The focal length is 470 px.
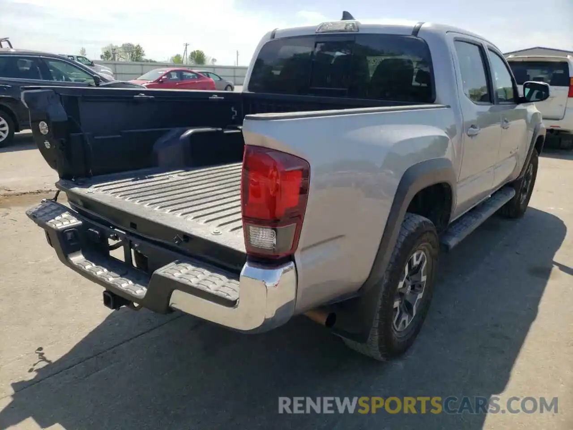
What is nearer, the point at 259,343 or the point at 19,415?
the point at 19,415

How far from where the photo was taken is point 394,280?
2.66 meters

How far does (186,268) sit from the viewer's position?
7.52ft

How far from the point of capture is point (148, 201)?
9.74ft

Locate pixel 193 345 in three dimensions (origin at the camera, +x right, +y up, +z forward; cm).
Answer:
(-62, -87, 318)

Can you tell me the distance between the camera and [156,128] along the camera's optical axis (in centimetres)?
396

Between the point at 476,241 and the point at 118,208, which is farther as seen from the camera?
the point at 476,241

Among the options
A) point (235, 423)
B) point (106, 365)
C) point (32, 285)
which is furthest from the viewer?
point (32, 285)

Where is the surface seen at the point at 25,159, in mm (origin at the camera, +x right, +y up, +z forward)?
(-4877, 1041, 8852)

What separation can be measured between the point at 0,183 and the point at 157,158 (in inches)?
174

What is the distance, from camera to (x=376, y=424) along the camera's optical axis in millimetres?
2520

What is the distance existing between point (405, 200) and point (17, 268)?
348cm

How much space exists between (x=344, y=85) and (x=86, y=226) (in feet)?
7.47

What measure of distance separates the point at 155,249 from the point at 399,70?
2246mm

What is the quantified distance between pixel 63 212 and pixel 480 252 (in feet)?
12.9

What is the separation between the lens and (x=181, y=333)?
3.31 m

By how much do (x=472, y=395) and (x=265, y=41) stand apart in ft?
11.0

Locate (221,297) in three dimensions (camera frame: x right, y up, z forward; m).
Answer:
(-0.28, -0.36, 2.05)

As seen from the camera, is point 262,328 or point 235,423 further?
point 235,423

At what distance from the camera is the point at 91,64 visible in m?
22.9

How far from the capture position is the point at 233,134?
4.43 meters

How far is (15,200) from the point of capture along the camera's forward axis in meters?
6.18

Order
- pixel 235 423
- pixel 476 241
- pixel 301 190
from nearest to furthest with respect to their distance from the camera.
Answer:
pixel 301 190 < pixel 235 423 < pixel 476 241
